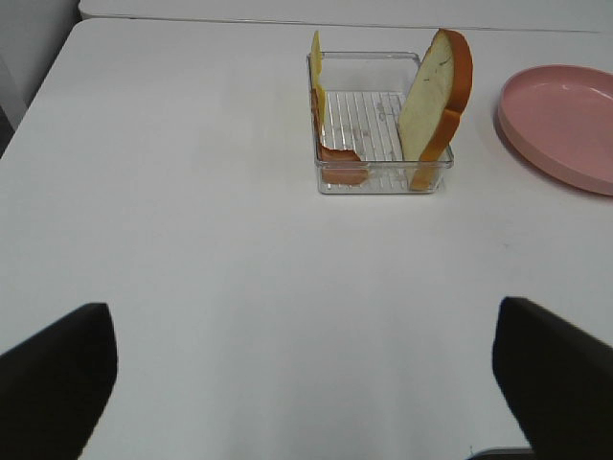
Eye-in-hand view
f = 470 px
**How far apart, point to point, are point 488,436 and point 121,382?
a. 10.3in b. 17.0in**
a.

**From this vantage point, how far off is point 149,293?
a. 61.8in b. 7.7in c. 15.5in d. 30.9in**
c.

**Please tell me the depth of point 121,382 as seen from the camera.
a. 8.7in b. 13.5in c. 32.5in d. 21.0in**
b.

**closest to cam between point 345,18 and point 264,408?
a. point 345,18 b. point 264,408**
b.

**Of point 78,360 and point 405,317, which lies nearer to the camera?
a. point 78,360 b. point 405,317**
a.

